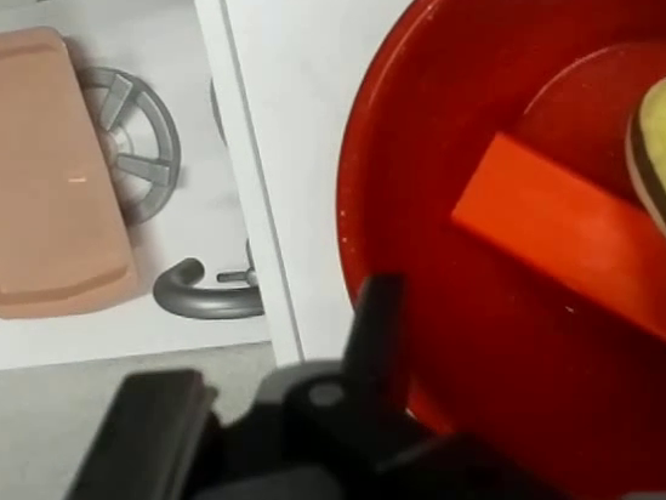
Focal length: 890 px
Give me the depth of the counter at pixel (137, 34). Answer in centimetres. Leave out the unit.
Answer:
73.1
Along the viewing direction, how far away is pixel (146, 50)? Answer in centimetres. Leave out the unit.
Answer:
73.2
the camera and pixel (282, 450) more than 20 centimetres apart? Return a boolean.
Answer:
false
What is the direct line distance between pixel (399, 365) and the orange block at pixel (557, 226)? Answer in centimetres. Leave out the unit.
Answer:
11.9
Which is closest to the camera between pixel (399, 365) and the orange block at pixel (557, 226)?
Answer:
pixel (399, 365)
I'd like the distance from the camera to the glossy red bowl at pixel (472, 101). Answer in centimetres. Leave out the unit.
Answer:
25.0
